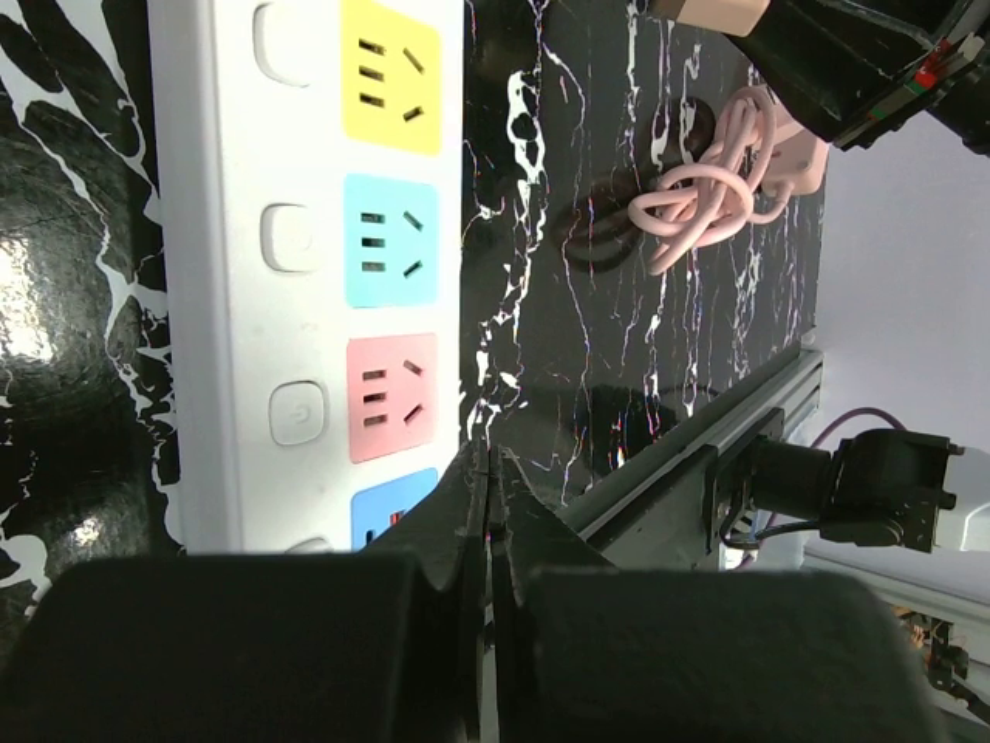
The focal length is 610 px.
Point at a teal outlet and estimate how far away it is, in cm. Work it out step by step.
Pixel: (390, 215)
Endpoints: (391, 178), (391, 305)
Size in pixels = 305 - 178 = 127 px
True size ~ 3.4 cm
Depth = focal length * true size / size in pixels = 610 * 3.4 / 127 = 16.3 cm
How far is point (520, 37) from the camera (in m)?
0.240
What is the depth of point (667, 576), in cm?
3.4
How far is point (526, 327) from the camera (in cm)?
26.7
